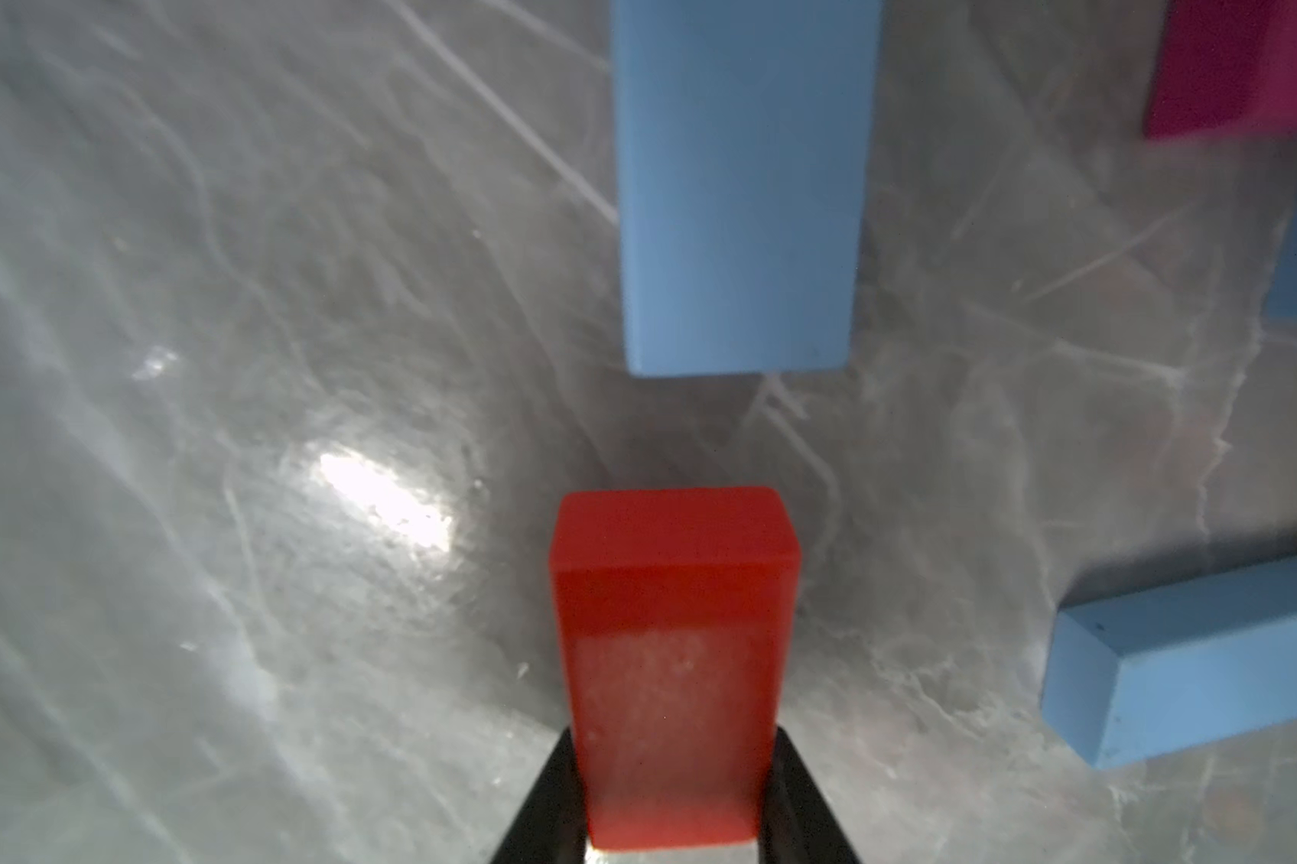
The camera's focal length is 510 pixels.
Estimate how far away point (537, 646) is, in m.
0.094
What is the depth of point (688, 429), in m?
0.084
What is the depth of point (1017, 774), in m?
0.127
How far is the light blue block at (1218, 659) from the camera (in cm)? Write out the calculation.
Actual size ≈ 3.2 cm
Edges: (1198, 578), (1237, 733)
Apparent size = √((1237 − 1198)² + (733 − 578)²) = 160 px
Depth = focal length × actual size ÷ apparent size = 510 × 3.2 ÷ 160 = 10.2 cm
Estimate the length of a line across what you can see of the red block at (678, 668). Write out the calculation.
Actual size ≈ 3.0 cm
Edges: (565, 672), (783, 665)
Apparent size = √((783 − 565)² + (672 − 665)²) = 218 px
